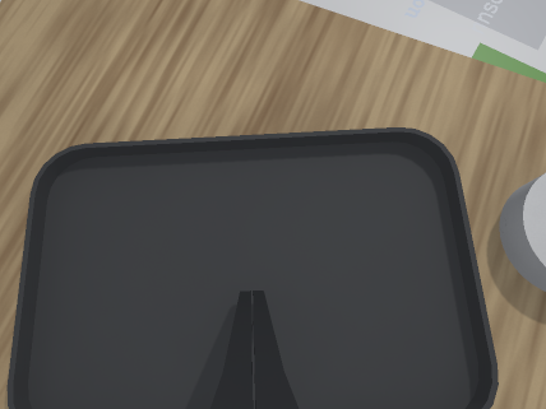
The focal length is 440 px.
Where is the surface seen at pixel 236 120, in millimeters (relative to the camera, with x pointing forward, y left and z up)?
(213, 18, 41)

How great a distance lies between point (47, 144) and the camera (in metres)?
0.21

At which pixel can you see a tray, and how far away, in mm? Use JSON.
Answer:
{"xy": [221, 229], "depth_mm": 195}

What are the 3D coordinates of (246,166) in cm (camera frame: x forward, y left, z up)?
(20.3, 1.2, 1.8)

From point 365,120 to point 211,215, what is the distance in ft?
0.29

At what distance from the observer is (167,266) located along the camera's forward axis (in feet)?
0.62

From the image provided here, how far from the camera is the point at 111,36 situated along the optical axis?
22.5 centimetres

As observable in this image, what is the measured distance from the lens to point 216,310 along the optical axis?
0.19 meters

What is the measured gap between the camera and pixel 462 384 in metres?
0.18

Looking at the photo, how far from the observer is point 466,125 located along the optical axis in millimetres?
213

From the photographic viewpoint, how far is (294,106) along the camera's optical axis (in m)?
0.21

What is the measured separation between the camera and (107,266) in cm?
19.0
